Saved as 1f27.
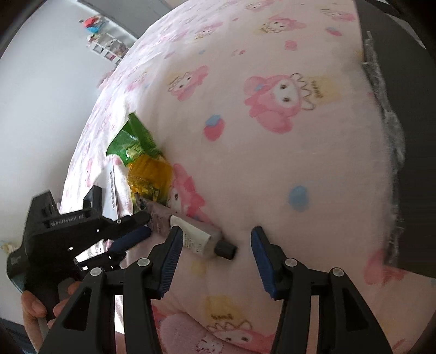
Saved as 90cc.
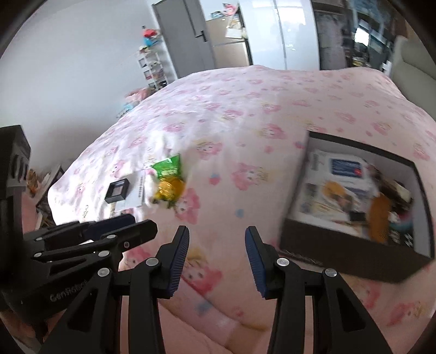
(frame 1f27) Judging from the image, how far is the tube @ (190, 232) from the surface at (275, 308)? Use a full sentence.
The Euclidean distance from the tube @ (190, 232) to the surface at (275, 308) measures 98 mm.

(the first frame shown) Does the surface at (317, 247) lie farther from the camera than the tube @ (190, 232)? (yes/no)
no

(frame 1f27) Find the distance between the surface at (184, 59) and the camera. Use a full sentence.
The surface at (184, 59) has a depth from the camera of 270 mm.

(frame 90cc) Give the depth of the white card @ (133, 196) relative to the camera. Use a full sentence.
The distance from the camera to the white card @ (133, 196) is 400 mm.

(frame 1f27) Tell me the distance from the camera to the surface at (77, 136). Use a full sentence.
The surface at (77, 136) sits 1403 mm from the camera.

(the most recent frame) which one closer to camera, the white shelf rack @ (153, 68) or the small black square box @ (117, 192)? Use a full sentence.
Of the white shelf rack @ (153, 68) and the small black square box @ (117, 192), the camera is closer to the small black square box.

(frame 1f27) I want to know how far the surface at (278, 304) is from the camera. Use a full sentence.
Relative to the camera, the surface at (278, 304) sits at a depth of 102 mm.

